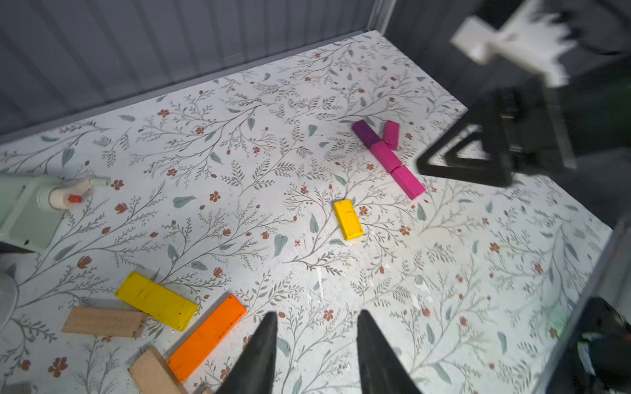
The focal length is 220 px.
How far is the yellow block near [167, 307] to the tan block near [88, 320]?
0.079 meters

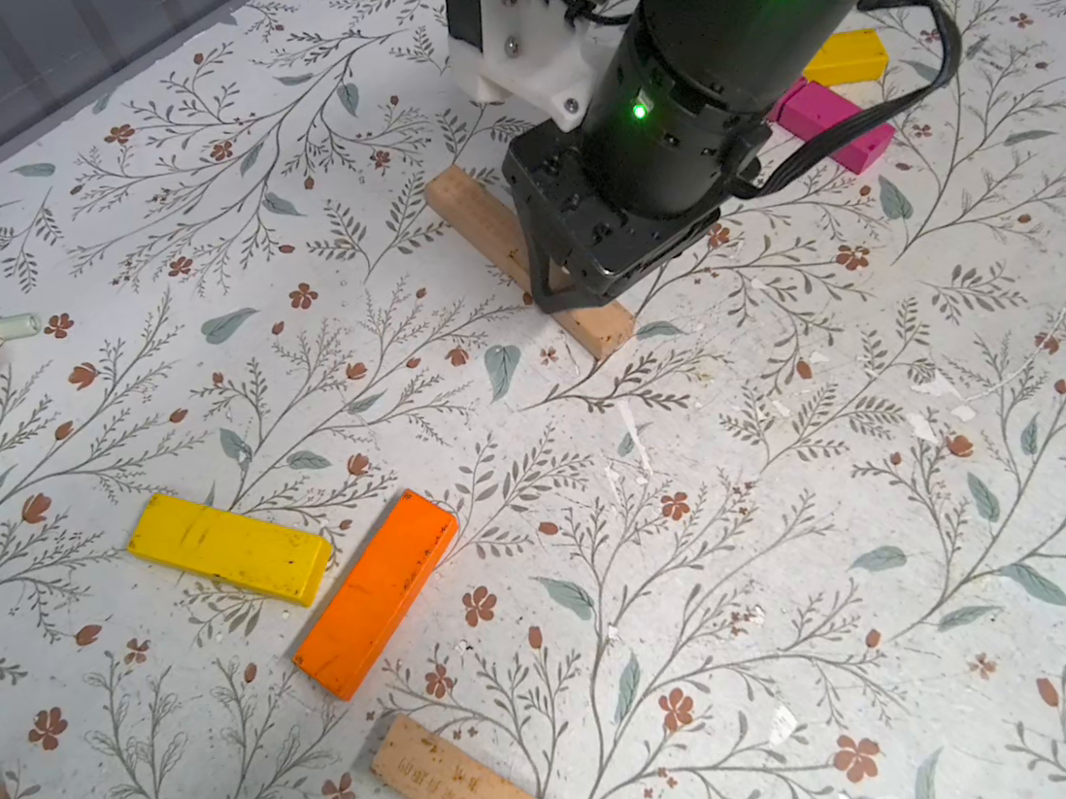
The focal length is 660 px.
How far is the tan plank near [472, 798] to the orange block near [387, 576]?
0.093 meters

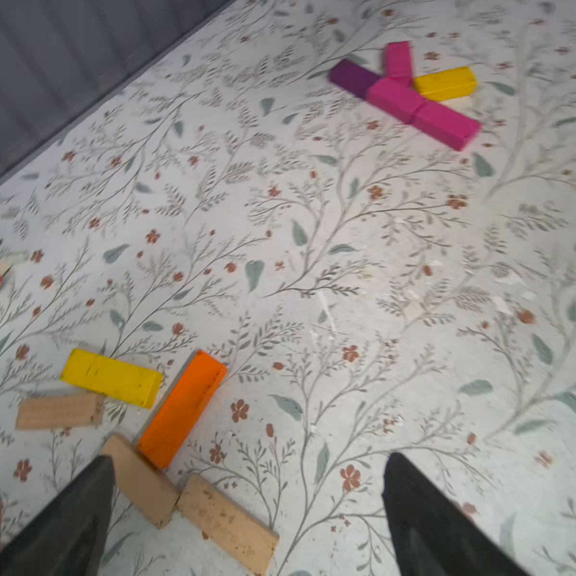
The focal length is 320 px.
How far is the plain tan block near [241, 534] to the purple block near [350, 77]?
0.444 meters

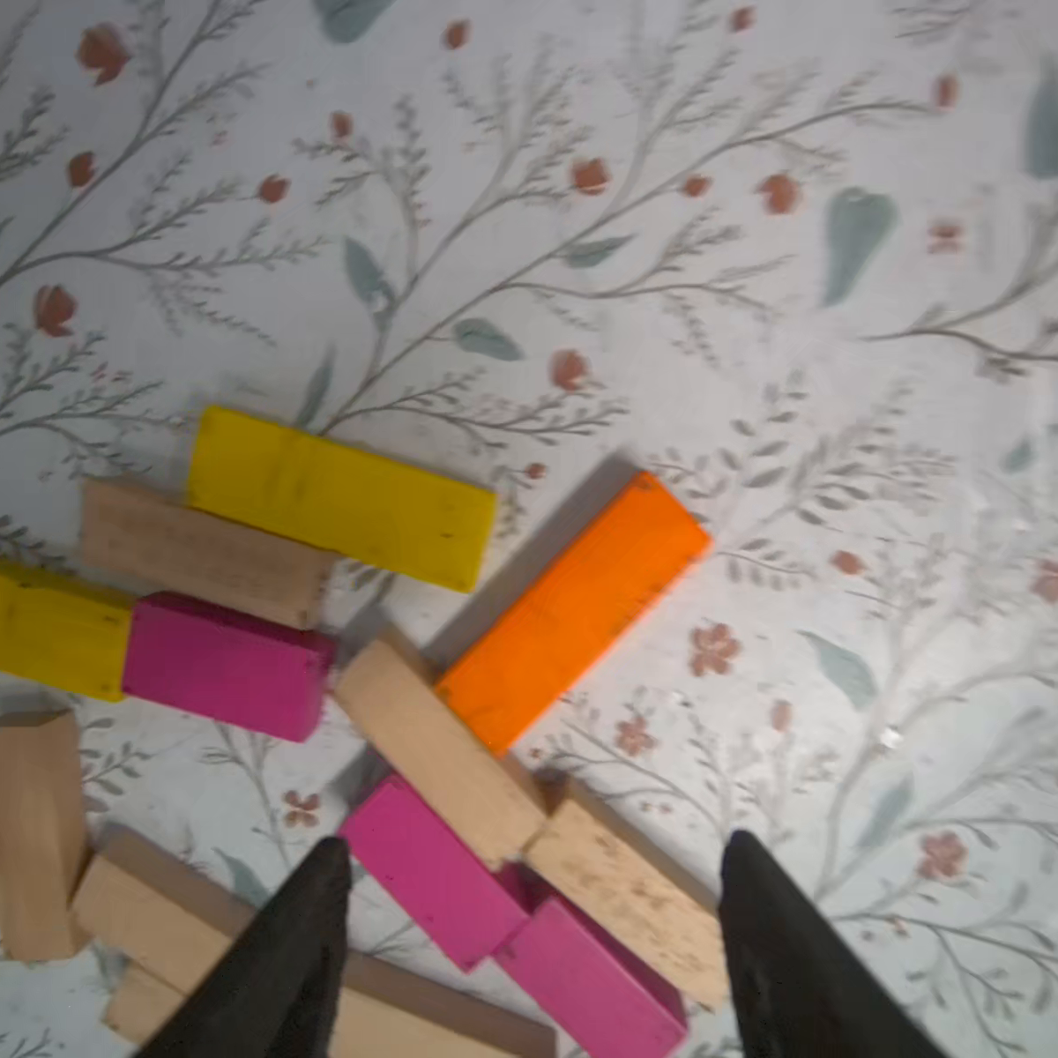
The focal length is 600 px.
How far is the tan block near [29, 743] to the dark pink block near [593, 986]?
0.191 meters

